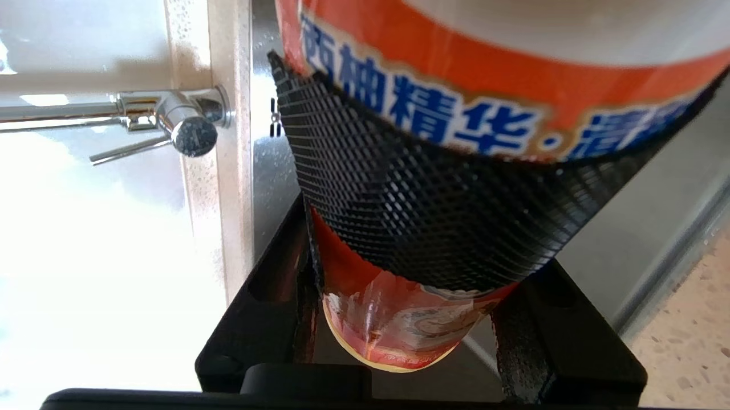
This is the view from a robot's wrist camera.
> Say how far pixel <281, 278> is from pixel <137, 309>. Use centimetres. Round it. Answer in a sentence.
I get 58 cm.
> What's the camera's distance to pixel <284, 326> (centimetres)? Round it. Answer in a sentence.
Pixel <284, 326> sits about 8 cm away.
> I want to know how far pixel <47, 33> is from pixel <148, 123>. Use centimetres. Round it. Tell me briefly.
Around 11 cm.
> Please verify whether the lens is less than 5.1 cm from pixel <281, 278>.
no
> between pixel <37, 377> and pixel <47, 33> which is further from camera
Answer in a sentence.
Pixel <37, 377> sits farther back.
